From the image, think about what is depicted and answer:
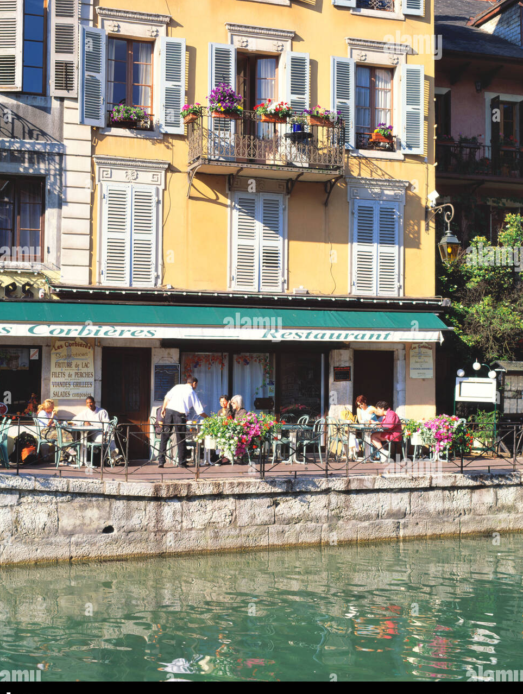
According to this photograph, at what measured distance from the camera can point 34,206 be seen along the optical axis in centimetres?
1543

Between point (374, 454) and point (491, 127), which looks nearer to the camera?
point (374, 454)

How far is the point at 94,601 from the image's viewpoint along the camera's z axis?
1005cm

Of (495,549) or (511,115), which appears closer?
(495,549)

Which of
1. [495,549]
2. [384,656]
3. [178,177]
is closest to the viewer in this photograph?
[384,656]

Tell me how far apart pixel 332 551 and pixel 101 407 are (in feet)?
17.5

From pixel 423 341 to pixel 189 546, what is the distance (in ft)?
22.4

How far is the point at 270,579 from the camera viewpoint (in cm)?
1130

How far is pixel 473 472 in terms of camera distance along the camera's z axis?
46.4 feet

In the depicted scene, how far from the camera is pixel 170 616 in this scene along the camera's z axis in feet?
31.7

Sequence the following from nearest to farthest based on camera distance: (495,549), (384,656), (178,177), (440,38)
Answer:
(384,656) < (495,549) < (178,177) < (440,38)

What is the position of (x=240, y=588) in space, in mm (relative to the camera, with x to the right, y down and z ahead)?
(-283, 3237, 10833)

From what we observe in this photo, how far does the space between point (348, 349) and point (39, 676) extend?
10.4 metres

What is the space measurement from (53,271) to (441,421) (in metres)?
7.65

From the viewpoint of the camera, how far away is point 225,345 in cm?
1637

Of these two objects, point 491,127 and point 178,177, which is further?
point 491,127

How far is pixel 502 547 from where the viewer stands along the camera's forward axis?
13303 millimetres

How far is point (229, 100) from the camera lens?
1571cm

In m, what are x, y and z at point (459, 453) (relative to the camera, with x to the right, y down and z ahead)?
(3.98, 2.14, 16.37)

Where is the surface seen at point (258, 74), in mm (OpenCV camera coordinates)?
(-57, -5688, 16965)

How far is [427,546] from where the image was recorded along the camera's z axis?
1319 cm
